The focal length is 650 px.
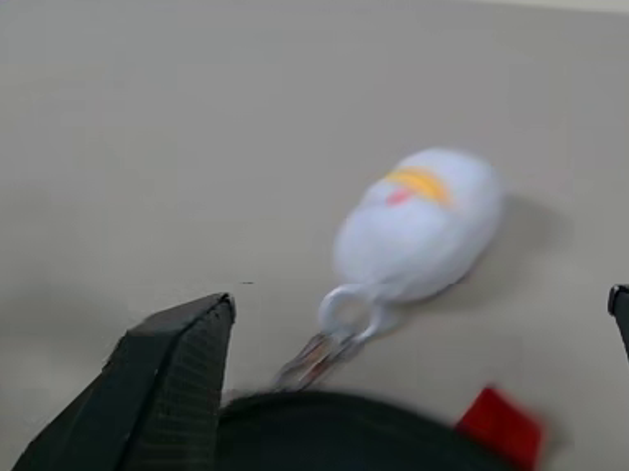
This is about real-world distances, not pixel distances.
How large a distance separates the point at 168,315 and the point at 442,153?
0.575 ft

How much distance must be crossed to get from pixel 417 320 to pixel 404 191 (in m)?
0.05

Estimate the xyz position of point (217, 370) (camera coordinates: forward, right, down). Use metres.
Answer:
(0.095, -0.014, 0.020)

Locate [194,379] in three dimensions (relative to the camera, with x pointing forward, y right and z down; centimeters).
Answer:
(8.2, -1.5, 1.9)

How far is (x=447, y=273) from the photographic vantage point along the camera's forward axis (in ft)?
0.76

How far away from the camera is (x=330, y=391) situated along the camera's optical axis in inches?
7.69

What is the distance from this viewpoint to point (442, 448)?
172 millimetres

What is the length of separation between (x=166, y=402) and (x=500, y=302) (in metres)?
0.17

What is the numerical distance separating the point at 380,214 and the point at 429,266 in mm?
26

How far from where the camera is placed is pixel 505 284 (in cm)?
23.1

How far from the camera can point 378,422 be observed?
18.3 cm

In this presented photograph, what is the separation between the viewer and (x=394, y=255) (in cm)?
23.1

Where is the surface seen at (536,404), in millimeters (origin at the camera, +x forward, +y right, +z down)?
(189, 68, 52)

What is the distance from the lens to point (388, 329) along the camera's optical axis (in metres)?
0.23

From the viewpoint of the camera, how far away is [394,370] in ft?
0.70

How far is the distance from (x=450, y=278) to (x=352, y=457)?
83 mm

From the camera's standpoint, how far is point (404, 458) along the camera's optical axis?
17.3 cm
